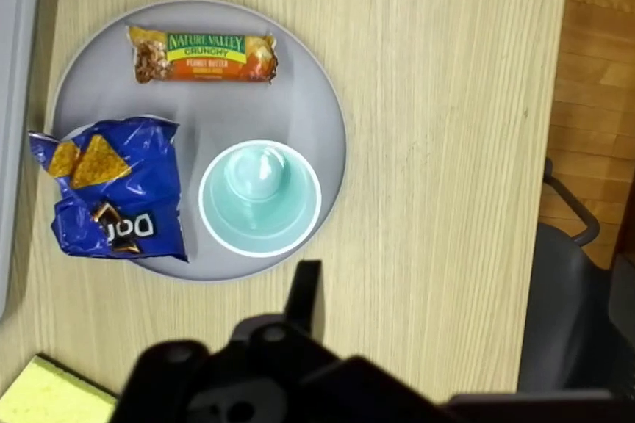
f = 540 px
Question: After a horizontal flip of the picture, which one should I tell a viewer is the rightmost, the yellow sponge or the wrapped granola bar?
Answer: the yellow sponge

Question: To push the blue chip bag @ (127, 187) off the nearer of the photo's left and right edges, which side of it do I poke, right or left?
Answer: right

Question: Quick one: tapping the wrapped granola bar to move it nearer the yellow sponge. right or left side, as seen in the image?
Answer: right

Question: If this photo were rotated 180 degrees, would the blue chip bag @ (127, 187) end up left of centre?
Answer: no

